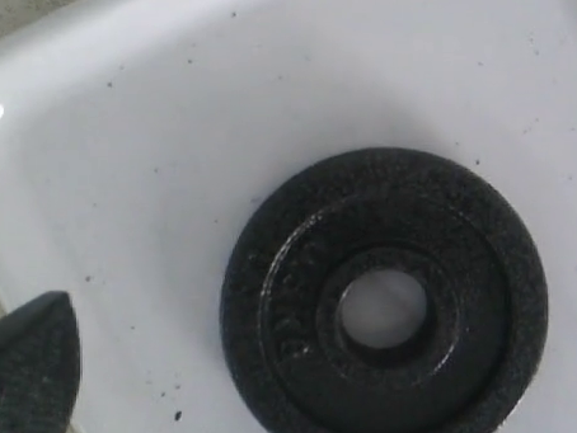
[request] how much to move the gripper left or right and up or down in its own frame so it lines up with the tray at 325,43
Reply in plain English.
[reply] To center the tray at 325,43 on the tool axis, the gripper moves 0.006 m left and 0.042 m up.
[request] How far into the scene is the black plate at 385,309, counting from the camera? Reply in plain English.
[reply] The picture puts the black plate at 385,309 at a depth of 0.185 m.
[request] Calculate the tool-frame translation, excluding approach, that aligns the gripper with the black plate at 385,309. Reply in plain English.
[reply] The sideways and vertical offset from the gripper's axis to the black plate at 385,309 is 0.012 m right and 0.032 m down.
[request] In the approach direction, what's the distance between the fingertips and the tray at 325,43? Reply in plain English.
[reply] Along where the gripper points, the separation between its tips and the tray at 325,43 is 0.081 m.
